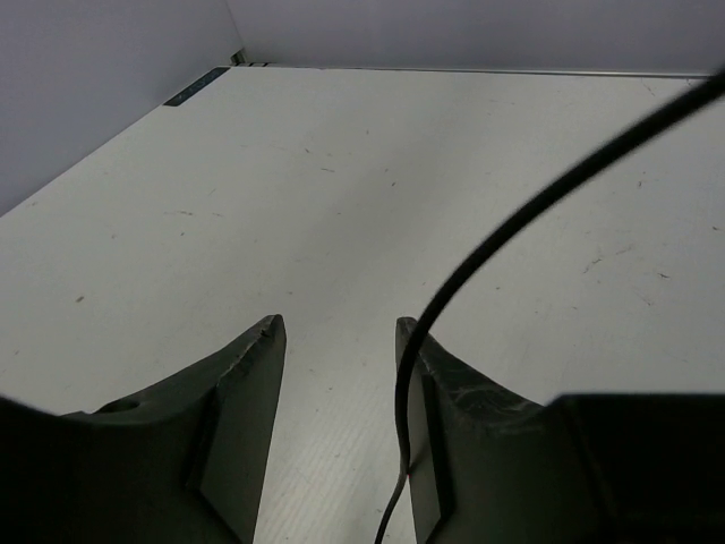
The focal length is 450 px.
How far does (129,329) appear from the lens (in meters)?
0.317

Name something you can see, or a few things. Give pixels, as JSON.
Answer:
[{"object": "cord", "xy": [510, 221]}]

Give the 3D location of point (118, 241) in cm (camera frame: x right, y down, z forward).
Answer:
(-21.0, -3.1, 39.4)

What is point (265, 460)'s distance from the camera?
0.126m

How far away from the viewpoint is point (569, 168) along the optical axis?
1.072 feet

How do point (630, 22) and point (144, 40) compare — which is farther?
point (144, 40)

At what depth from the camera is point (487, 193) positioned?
0.330 m

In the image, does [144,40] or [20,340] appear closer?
[20,340]

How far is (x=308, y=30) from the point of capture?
1.979 feet

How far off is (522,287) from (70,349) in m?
0.312

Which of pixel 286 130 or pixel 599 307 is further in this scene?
pixel 286 130

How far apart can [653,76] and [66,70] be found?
1.971 feet

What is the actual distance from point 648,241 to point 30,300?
1.509ft

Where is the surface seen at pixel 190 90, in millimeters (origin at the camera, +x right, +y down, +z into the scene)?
(-224, -255, 606)

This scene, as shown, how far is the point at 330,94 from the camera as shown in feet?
1.641

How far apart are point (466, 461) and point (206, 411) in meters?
0.045

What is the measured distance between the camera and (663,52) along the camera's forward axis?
0.423 m

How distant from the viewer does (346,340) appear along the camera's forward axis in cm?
26.9
